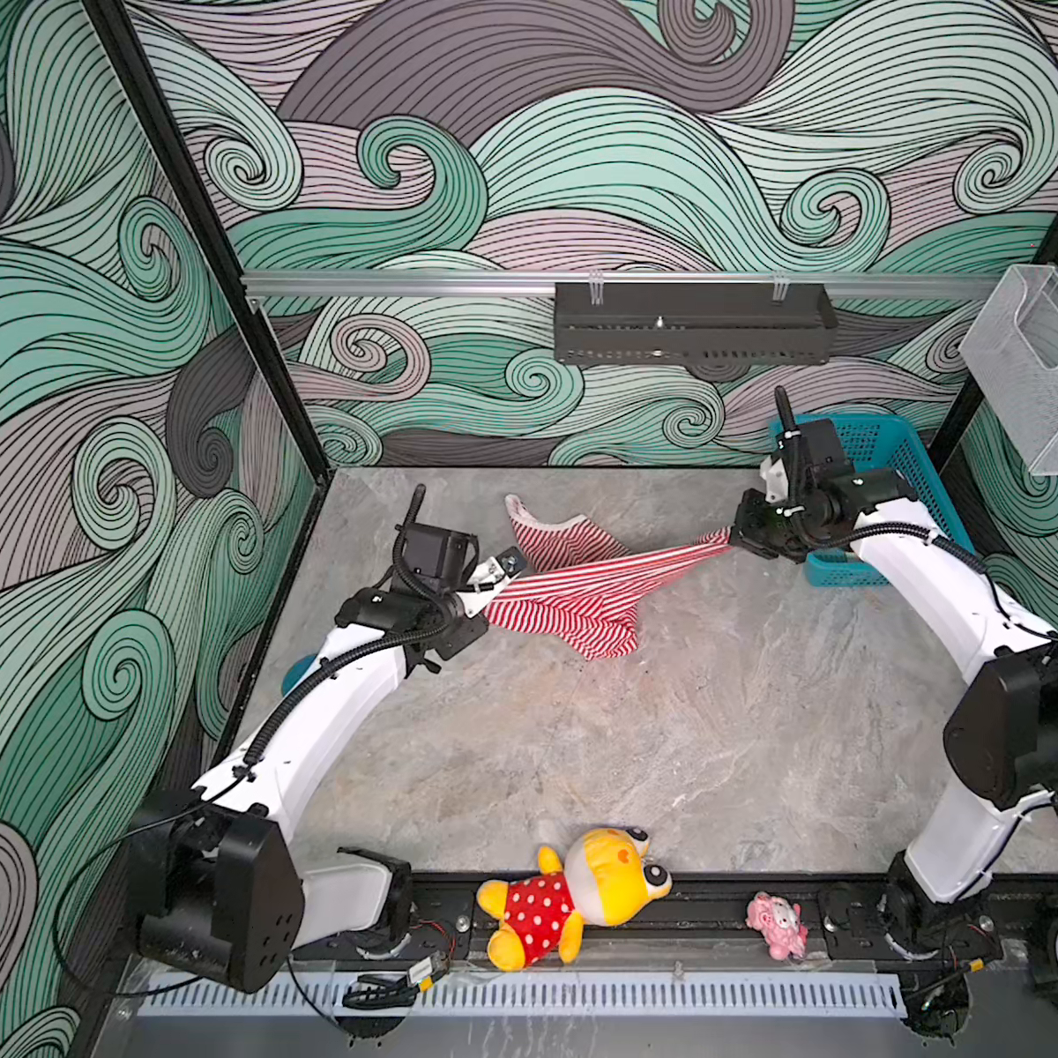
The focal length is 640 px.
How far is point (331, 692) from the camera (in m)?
0.502
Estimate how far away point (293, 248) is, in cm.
94.7
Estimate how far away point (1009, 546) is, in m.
1.053
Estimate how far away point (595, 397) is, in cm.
115.9
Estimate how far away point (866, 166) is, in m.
0.859
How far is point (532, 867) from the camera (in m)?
0.787
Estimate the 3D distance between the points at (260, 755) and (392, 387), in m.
0.794
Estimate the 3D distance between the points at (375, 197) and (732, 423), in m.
0.696
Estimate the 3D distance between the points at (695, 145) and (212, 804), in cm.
88.1
